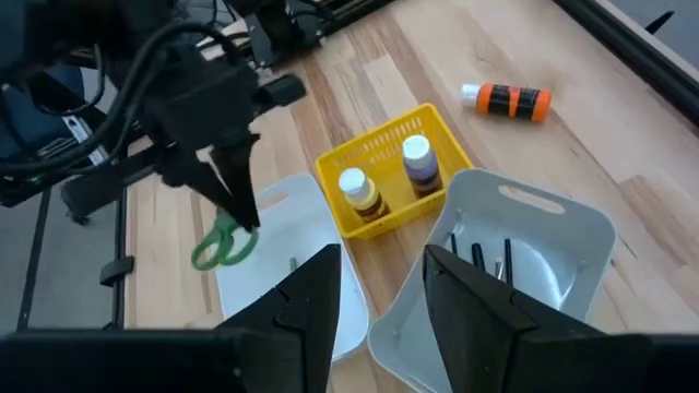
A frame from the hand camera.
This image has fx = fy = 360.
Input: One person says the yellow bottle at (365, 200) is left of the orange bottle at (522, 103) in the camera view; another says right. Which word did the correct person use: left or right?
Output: left
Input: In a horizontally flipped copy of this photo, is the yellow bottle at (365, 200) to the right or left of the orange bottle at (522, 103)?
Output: right
